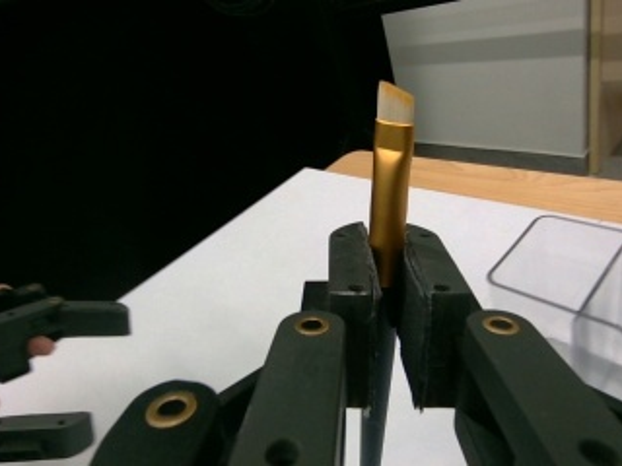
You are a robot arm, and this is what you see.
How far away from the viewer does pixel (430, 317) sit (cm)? It's about 7.6 centimeters away.
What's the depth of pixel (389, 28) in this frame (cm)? Roughly 146.9 centimeters.
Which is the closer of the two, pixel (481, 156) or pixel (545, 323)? It's pixel (545, 323).
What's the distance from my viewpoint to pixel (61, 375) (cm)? That's 42.0 centimeters.
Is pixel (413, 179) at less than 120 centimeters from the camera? yes
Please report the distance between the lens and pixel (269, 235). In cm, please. Depth: 50.6 centimeters.
